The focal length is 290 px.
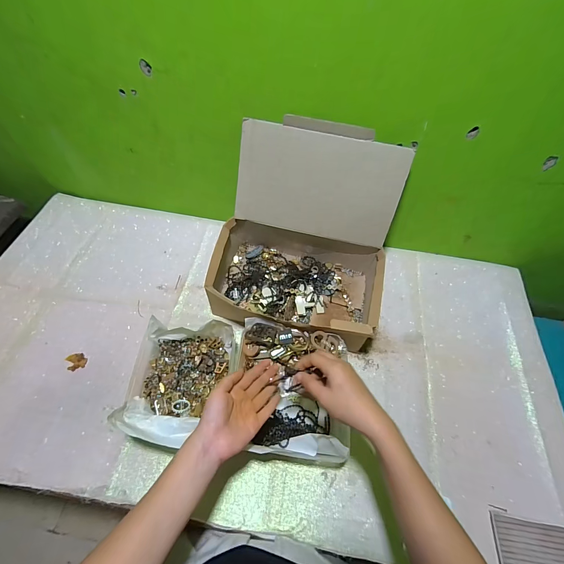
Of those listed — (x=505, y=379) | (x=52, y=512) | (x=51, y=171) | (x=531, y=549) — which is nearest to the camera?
(x=531, y=549)

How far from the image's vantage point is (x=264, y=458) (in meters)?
0.487

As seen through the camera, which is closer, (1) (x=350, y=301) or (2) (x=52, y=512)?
(1) (x=350, y=301)

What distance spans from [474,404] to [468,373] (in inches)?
2.28

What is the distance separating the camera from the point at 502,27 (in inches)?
14.99

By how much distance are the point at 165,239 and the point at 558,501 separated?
0.883 m

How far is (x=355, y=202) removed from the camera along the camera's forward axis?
1.868 feet

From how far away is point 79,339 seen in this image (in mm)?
581

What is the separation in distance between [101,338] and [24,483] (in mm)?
240

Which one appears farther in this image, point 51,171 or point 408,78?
point 51,171

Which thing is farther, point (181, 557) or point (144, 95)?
point (144, 95)

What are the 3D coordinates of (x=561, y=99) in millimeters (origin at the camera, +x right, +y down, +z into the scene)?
(412, -269, 432)

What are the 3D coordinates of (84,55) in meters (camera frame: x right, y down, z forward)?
(-0.331, -0.380, 0.492)

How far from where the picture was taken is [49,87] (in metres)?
0.542

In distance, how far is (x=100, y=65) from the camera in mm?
500

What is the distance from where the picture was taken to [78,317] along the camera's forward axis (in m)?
0.603

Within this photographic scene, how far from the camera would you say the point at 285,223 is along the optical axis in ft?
2.027

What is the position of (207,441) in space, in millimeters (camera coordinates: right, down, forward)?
(-91, 194, 357)

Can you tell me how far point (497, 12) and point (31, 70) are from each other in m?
0.737

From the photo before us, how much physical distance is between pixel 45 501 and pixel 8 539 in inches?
4.94

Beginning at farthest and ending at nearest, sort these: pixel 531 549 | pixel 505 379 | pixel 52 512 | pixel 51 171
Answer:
1. pixel 52 512
2. pixel 51 171
3. pixel 505 379
4. pixel 531 549

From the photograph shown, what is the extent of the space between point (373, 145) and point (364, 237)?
169 mm

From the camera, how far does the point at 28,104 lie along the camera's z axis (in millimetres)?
573
